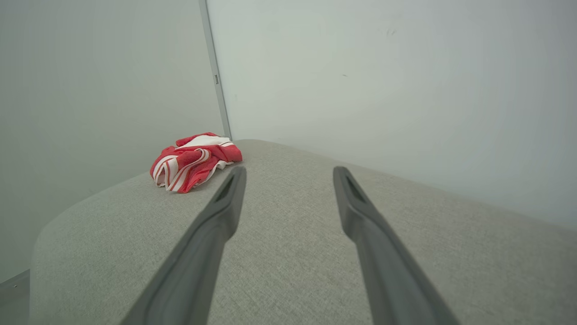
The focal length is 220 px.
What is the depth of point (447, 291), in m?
0.196
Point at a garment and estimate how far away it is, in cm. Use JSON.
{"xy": [205, 151], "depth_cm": 41.8}
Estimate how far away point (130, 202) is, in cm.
38.2
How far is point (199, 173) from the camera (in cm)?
40.0
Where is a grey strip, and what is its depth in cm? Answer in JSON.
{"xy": [217, 80], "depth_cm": 95.7}
